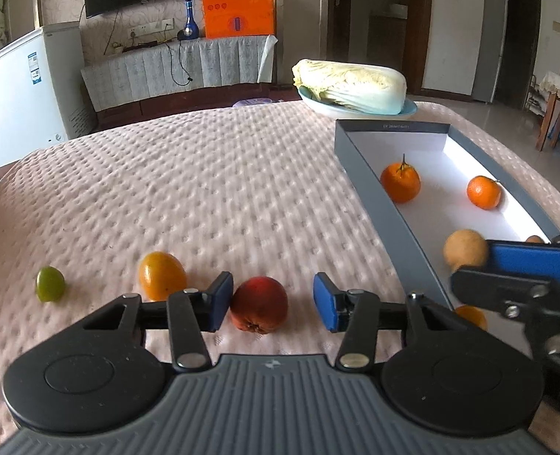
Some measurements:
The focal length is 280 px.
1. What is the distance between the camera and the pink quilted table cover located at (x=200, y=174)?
Approx. 11.4 inches
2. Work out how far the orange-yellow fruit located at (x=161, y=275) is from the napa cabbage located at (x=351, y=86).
Approx. 15.2 inches
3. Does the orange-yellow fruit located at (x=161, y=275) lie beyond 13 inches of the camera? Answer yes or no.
No
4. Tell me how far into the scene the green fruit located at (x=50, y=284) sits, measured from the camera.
Approx. 6.1 inches
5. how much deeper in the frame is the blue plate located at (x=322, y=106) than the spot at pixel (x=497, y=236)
Approx. 6.0 inches
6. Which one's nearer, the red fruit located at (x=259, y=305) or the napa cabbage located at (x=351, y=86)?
The red fruit
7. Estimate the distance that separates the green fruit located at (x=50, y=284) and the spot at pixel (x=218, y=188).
Approx. 7.3 inches
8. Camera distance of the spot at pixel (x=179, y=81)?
Approx. 55.9 inches
